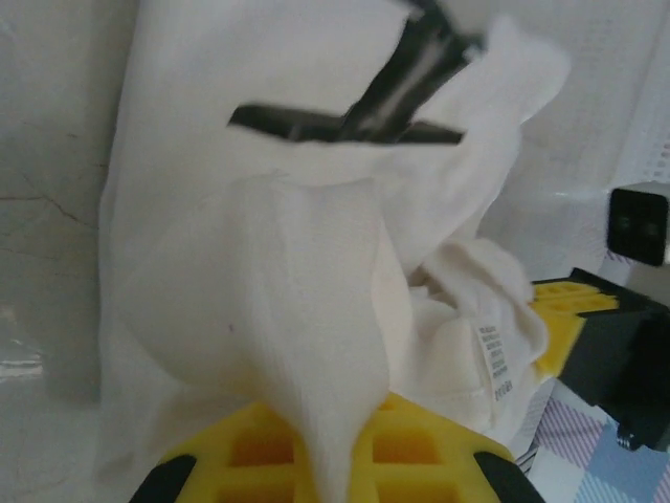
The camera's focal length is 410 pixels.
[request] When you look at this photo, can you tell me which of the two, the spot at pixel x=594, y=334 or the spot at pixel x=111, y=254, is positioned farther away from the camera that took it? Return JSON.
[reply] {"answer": "spot at pixel x=594, y=334"}
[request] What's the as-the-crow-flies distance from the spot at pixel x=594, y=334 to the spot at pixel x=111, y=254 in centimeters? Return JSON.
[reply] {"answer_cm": 22}
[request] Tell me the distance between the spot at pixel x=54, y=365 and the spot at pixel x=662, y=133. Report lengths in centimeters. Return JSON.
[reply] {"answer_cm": 81}
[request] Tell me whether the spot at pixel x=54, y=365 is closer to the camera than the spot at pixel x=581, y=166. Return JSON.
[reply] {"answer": true}
